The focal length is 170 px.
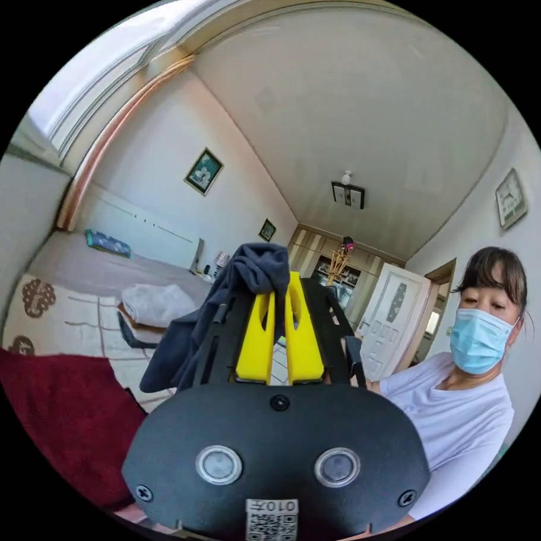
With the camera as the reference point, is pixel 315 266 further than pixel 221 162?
Yes

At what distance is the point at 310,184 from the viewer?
3.64 meters

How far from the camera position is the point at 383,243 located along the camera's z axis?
4435 mm

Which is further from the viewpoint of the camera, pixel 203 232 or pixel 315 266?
pixel 315 266

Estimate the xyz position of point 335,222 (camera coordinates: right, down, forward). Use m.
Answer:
(2.019, -1.479, 4.827)

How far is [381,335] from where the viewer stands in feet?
9.23

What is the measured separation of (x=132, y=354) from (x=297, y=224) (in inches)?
249.00

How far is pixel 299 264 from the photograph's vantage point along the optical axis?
241.21 inches

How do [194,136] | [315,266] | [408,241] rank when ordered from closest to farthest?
[194,136] → [408,241] → [315,266]

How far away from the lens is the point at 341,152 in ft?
7.63

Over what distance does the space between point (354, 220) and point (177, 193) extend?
4274 mm

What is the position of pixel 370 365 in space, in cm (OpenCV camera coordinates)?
(207.2, 195.8, 274.9)

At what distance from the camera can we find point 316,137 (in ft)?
7.36

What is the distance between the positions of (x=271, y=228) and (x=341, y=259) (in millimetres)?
2700

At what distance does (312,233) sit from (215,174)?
4188mm

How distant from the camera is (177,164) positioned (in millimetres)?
2211

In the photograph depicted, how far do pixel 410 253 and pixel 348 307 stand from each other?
2652mm

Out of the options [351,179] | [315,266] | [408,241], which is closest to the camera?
[351,179]

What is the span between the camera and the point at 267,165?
3.66 m

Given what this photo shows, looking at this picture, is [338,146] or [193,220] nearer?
[338,146]

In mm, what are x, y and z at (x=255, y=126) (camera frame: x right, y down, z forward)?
(-304, -2772, 2513)

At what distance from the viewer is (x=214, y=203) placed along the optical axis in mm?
3175

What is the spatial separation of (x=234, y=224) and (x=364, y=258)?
4.33m
